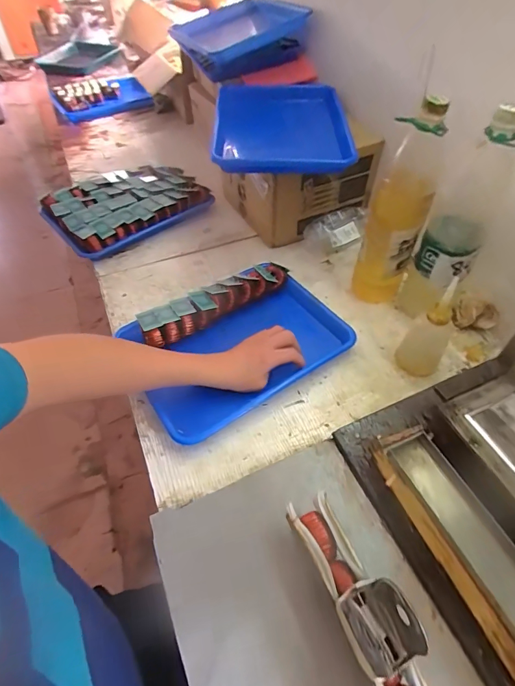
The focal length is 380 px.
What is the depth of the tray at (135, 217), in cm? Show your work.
Opposite edges: (57, 232), (195, 178)
Actual size ≈ 33.3 cm
Size in pixels = √((195 - 57)² + (232 - 178)²) = 148 px
Depth = focal length × actual size / size in pixels = 380 × 33.3 / 148 = 85.5 cm
